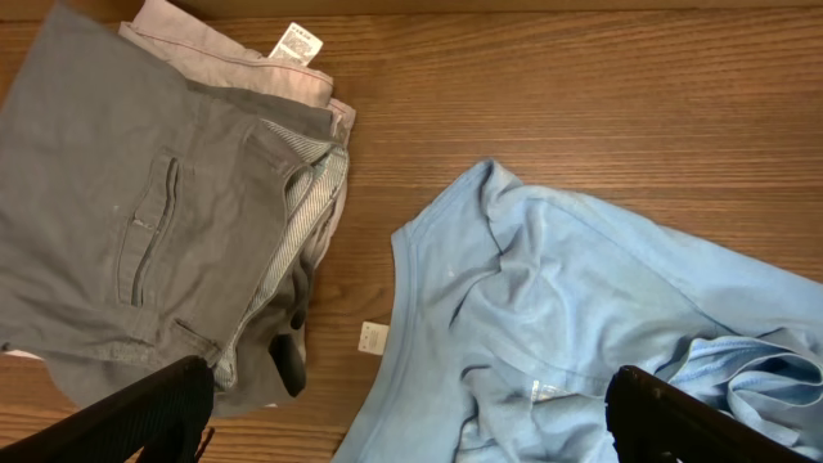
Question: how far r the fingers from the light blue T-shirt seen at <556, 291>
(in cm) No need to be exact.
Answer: 29 centimetres

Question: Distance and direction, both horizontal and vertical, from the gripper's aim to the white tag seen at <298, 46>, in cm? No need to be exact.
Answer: 11 centimetres left and 6 centimetres up

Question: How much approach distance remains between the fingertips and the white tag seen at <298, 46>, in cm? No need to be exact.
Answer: 36 centimetres

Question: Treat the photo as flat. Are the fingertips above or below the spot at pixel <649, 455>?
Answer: above

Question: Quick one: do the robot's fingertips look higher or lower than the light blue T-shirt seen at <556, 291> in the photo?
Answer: lower

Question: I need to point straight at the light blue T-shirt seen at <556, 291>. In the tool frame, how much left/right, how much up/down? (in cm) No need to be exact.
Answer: 12 centimetres right and 13 centimetres down

